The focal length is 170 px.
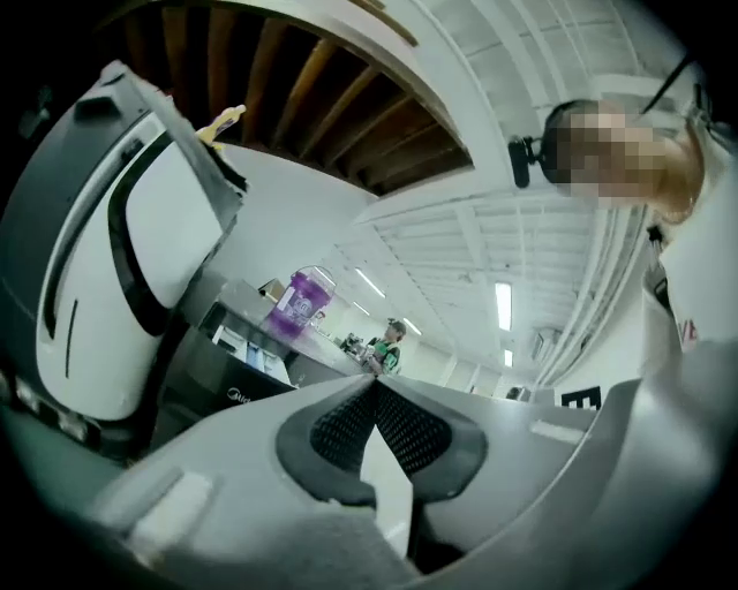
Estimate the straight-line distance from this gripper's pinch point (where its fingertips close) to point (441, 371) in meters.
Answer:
5.94

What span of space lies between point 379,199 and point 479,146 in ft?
4.19

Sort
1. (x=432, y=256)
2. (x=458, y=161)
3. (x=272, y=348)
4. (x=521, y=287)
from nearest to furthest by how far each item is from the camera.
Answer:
(x=272, y=348) < (x=458, y=161) < (x=521, y=287) < (x=432, y=256)

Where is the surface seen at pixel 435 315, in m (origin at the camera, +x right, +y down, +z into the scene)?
(1.675, 0.650, 4.381)

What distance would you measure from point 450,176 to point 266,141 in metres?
1.65

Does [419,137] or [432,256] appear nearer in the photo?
[419,137]

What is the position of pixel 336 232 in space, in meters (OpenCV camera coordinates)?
(-0.400, -0.665, 1.909)

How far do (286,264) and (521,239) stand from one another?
226.7 centimetres

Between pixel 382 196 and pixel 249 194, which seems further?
pixel 382 196

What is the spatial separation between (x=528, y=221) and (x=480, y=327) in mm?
2825

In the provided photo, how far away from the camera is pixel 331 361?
1.554 feet

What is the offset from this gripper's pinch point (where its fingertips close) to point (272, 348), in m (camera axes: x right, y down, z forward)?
(-0.215, 0.069, 0.218)

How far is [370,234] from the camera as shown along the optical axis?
3.04m

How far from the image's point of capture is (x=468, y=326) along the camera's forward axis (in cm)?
379.2

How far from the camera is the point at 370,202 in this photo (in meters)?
2.05

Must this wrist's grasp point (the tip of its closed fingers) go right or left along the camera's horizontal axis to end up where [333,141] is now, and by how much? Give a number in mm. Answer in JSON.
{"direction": "left", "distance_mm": 327}

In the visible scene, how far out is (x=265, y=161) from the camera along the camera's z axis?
4.111 feet

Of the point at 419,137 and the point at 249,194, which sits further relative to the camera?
the point at 249,194

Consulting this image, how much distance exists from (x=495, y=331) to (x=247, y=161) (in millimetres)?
4454

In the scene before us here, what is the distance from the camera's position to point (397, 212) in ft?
6.45

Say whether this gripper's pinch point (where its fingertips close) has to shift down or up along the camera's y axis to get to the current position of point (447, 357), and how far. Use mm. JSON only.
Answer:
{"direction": "down", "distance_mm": 2135}

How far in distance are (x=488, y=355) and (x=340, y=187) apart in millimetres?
5625

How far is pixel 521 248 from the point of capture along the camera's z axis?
131.8 cm

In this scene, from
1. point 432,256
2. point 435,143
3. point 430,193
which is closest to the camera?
point 435,143

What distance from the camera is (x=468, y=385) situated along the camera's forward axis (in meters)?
4.47

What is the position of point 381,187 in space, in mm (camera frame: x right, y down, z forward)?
(123, -1297, 1999)

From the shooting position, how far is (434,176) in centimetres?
145.0
